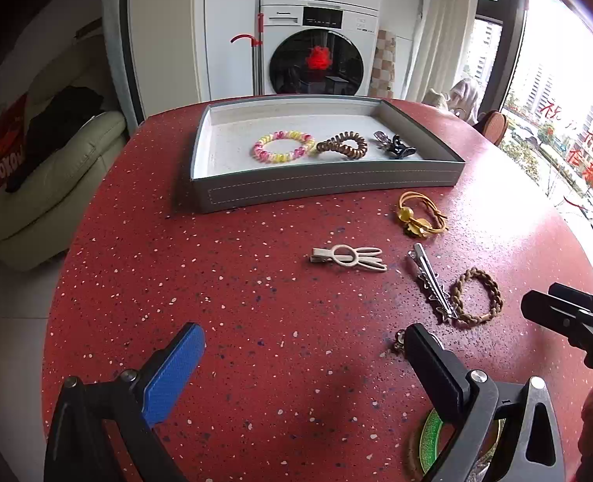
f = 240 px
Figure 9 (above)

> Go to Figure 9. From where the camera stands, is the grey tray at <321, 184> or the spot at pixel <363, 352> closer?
the spot at pixel <363, 352>
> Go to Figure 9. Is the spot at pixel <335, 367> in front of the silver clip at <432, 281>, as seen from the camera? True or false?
true
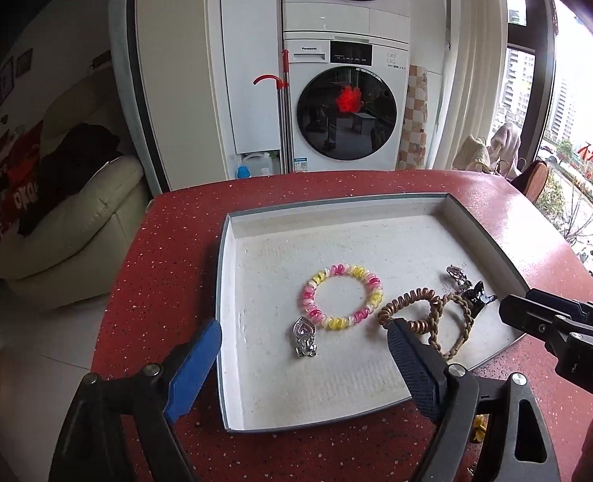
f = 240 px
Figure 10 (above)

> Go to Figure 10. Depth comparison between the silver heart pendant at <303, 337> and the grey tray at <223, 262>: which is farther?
the grey tray
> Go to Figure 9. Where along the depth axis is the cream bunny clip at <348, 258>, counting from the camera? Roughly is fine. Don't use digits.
one hundred sixty-seven millimetres
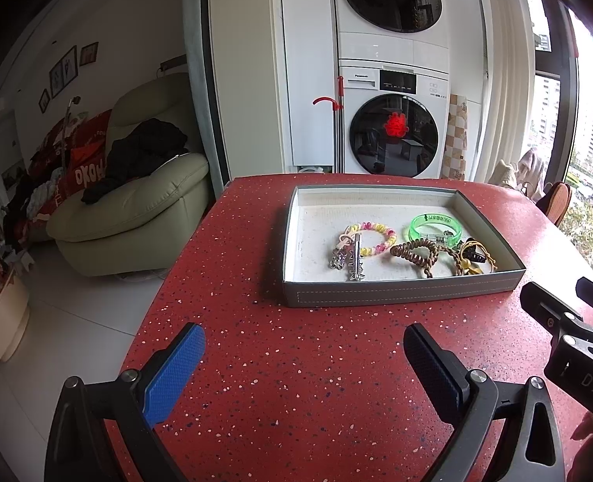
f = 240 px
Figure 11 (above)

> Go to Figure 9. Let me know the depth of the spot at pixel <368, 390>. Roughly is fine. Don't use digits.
one hundred twelve millimetres
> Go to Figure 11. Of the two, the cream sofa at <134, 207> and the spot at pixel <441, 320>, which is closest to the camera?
the spot at pixel <441, 320>
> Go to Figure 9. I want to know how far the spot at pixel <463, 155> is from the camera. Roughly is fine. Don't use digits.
three hundred sixteen millimetres
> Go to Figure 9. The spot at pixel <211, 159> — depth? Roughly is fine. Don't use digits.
two hundred fifty-four millimetres
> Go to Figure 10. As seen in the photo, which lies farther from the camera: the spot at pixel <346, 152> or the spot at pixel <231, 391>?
the spot at pixel <346, 152>
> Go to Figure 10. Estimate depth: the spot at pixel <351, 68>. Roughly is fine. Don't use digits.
eight hundred sixty-three millimetres
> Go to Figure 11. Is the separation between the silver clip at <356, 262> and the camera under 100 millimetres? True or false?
false
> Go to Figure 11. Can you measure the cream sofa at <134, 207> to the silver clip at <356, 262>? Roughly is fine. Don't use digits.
eight hundred seventy-nine millimetres
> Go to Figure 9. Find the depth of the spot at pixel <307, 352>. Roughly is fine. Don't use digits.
one hundred twenty-eight millimetres
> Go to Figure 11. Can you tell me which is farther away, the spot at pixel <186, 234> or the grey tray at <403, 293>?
the spot at pixel <186, 234>
